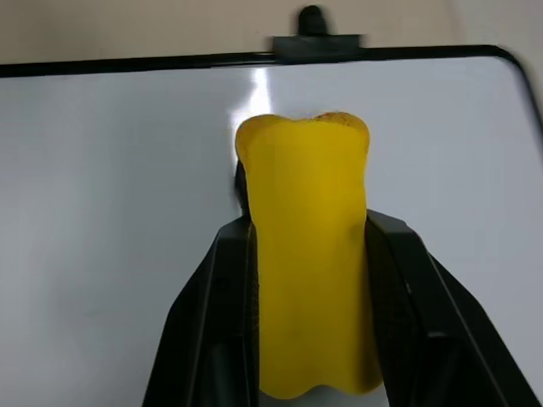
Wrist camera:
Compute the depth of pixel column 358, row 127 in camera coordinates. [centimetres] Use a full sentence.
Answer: Seen from the camera, pixel column 358, row 127 lies at a depth of 10.4cm.
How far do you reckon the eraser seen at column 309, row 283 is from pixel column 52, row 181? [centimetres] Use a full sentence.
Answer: The vector from the eraser seen at column 309, row 283 to pixel column 52, row 181 has a length of 7.5cm.
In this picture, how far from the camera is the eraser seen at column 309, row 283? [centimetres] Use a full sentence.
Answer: From where the picture was taken, the eraser seen at column 309, row 283 is about 8.9cm away.
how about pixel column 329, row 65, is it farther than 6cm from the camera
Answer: Yep
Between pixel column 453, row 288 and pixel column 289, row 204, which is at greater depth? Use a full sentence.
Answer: For pixel column 453, row 288 versus pixel column 289, row 204, the deeper object is pixel column 289, row 204.
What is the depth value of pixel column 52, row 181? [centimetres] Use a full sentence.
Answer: The camera depth at pixel column 52, row 181 is 10.6cm.
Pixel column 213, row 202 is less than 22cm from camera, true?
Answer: Yep
